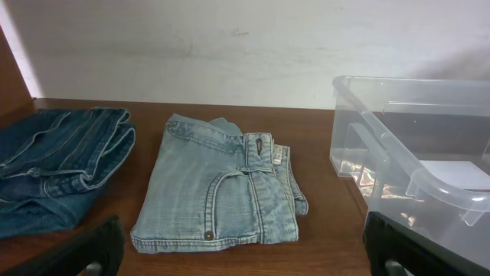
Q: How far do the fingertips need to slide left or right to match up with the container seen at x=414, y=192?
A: The left-right offset of the container seen at x=414, y=192 with respect to the end effector is 15.4 cm to the right.
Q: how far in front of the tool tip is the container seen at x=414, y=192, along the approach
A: To be level with the container seen at x=414, y=192, the gripper must still advance 10.9 cm.
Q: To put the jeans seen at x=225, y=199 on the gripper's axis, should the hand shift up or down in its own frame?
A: In gripper coordinates, pointing straight at the jeans seen at x=225, y=199 requires the gripper to move down.
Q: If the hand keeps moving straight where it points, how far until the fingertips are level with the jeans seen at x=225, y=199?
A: To be level with the jeans seen at x=225, y=199, the gripper must still advance 15.4 cm.
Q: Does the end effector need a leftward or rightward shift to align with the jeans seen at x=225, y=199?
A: The jeans seen at x=225, y=199 lies to the gripper's left.
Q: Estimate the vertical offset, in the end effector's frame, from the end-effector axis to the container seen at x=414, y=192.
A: The gripper's vertical error to the container seen at x=414, y=192, expressed in its own frame, is 7.0 cm down.
